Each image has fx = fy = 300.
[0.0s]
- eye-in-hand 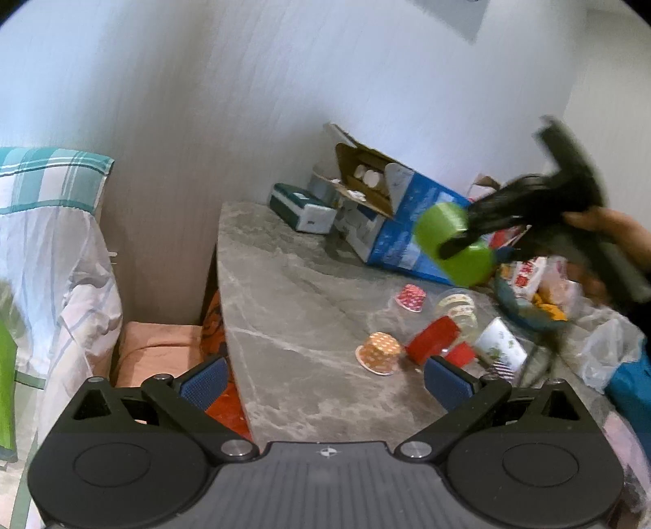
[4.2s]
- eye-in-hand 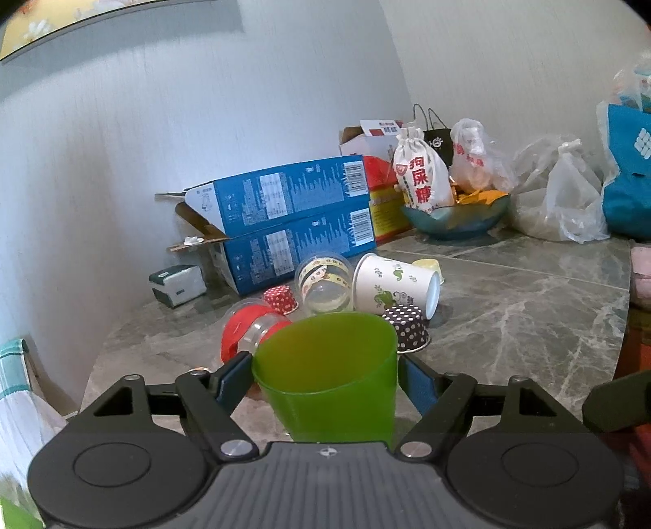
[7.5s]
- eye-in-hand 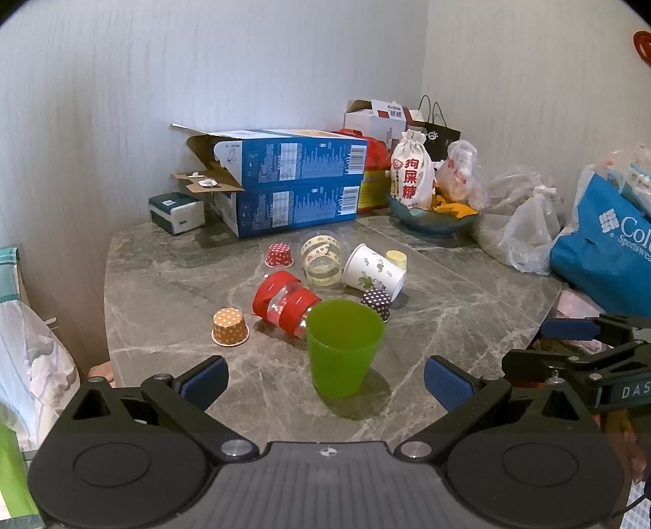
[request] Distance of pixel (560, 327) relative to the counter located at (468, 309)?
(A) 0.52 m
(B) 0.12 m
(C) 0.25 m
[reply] C
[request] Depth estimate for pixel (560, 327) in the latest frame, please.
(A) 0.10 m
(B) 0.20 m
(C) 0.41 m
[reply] B
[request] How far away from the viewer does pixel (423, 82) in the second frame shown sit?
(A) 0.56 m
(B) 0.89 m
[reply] B
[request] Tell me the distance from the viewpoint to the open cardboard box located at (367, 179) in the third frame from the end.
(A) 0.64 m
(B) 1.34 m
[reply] A
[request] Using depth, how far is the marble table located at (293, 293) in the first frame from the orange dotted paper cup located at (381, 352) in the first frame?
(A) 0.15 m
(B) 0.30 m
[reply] A
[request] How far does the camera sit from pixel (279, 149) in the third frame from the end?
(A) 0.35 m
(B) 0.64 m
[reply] B
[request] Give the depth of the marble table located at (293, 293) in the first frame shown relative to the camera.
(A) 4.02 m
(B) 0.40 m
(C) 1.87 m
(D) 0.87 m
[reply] B
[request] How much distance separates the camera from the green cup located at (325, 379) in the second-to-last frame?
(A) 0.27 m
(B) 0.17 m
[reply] B
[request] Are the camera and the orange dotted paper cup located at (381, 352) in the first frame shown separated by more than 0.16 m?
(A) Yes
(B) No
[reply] A
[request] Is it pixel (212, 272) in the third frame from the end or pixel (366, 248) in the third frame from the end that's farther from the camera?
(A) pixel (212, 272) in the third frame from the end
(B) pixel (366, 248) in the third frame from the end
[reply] A
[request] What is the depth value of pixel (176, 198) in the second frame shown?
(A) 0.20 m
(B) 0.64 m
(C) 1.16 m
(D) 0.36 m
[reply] B
